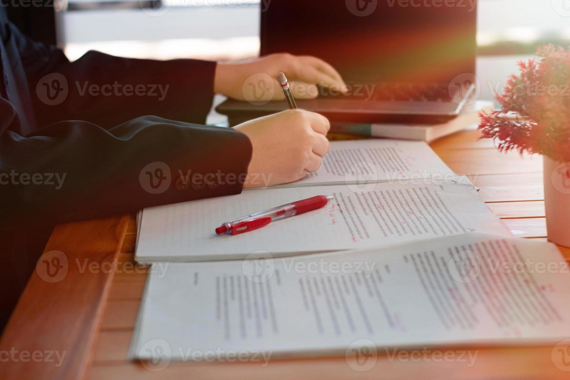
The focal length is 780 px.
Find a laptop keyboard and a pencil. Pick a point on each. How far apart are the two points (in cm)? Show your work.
Laptop keyboard: pixel (395, 93), depth ≈ 125.1 cm
Pencil: pixel (287, 90), depth ≈ 101.5 cm
Offset across the image ≈ 17.6 cm
Depth offset = 125.1 − 101.5 = 23.6 cm
Straight-line distance = √(offset across the image² + depth offset²) = √(17.6² + 23.6²) = 29.4 cm
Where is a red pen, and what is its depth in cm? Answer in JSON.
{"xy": [272, 215], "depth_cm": 84.3}
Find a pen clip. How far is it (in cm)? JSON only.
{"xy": [250, 225], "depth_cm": 82.5}
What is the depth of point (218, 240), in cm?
80.3
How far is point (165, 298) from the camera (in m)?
0.714
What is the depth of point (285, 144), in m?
0.941
